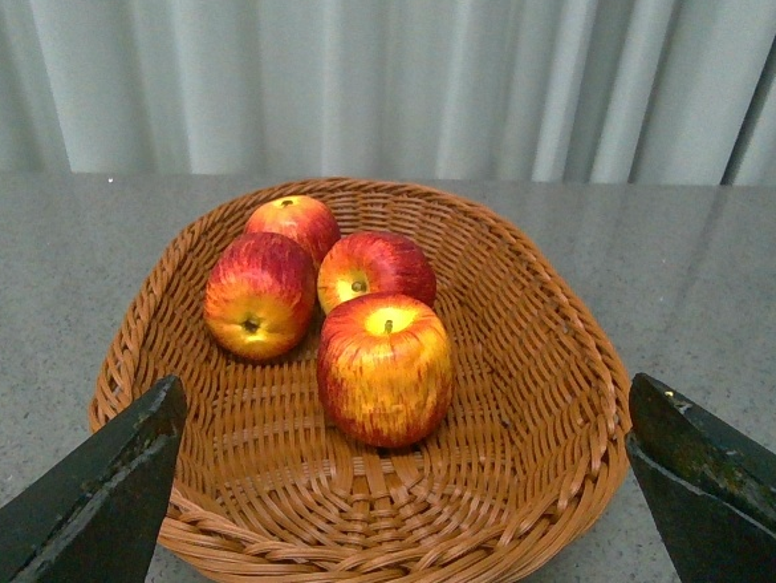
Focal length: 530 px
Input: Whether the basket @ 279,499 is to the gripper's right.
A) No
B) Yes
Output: A) No
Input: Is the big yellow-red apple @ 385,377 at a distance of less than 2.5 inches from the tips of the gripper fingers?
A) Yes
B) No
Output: B) No
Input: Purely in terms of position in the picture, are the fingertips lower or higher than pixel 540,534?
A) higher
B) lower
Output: A) higher
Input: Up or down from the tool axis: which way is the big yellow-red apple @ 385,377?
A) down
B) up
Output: A) down
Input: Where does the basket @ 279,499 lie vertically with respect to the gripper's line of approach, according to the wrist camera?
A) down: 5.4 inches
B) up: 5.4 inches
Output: A) down: 5.4 inches
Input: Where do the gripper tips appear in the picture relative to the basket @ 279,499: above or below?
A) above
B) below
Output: A) above
